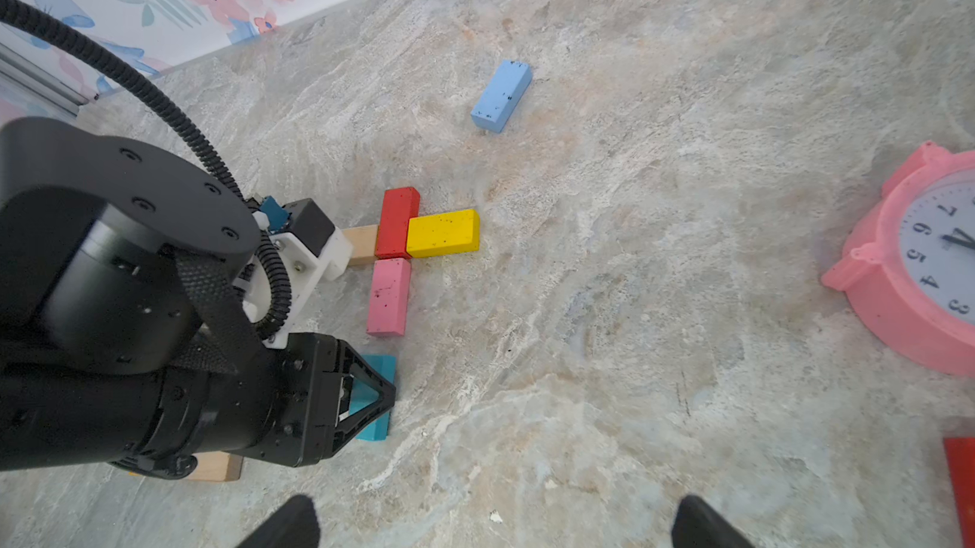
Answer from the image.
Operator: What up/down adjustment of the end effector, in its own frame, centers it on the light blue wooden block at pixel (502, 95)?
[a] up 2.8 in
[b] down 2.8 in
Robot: a
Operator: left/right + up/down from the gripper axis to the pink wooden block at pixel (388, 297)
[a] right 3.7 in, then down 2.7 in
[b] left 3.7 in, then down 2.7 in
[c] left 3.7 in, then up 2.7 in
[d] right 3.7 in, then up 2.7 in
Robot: b
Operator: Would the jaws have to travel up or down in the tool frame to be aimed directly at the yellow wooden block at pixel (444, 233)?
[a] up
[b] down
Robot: b
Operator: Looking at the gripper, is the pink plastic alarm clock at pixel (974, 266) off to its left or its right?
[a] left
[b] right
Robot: b
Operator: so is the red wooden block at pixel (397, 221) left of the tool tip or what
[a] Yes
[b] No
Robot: a
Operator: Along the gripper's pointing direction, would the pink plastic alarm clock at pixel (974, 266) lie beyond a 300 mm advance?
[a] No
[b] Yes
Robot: a
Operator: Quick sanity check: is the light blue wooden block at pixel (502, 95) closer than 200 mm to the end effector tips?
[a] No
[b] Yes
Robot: a
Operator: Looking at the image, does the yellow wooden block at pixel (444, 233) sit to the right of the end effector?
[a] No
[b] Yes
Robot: a
